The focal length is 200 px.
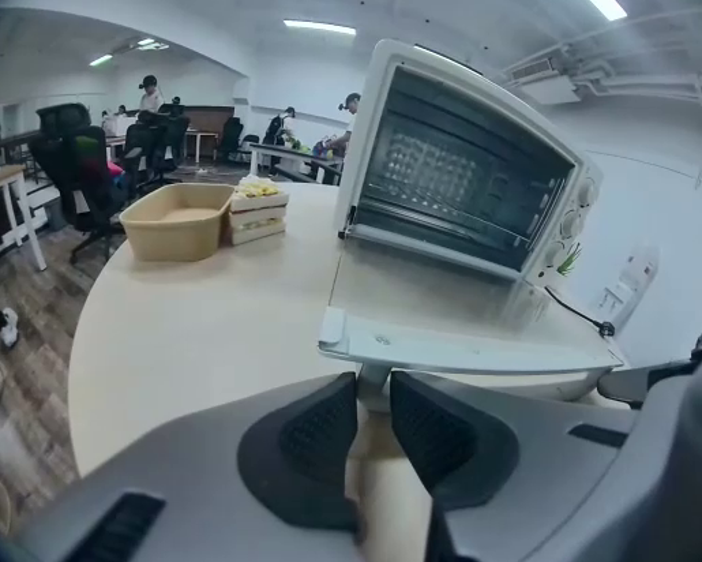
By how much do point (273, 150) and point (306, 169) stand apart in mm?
2131

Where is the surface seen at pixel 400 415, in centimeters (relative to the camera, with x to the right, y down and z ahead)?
(2.5, 7.2, 9.7)

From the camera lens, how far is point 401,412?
0.318 ft

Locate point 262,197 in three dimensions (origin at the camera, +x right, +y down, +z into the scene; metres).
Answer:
(-0.108, -0.100, 0.230)

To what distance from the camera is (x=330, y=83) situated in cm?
317.2

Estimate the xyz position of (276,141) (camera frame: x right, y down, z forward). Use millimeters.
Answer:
(-1459, -2620, 3345)

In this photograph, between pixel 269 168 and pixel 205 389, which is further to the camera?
pixel 269 168

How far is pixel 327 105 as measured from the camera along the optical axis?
3.447m

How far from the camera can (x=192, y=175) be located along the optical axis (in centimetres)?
291.5

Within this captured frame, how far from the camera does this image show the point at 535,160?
0.247 meters

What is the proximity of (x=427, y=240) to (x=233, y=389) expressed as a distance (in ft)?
0.979

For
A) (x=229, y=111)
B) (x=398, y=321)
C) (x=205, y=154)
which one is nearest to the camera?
(x=398, y=321)

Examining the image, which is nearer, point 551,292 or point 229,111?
point 551,292

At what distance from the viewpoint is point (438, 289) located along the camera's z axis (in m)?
0.254

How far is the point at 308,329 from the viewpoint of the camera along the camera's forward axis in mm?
160

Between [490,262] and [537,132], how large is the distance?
8.45 inches

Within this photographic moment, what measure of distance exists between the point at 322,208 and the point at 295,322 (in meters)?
0.337

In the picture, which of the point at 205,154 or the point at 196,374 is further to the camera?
the point at 205,154

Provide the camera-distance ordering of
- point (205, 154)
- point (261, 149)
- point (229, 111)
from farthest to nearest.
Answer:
point (205, 154), point (229, 111), point (261, 149)

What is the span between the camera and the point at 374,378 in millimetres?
107

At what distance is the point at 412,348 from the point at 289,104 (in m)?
5.185

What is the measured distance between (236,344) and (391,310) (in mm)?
139

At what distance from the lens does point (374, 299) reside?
0.687ft
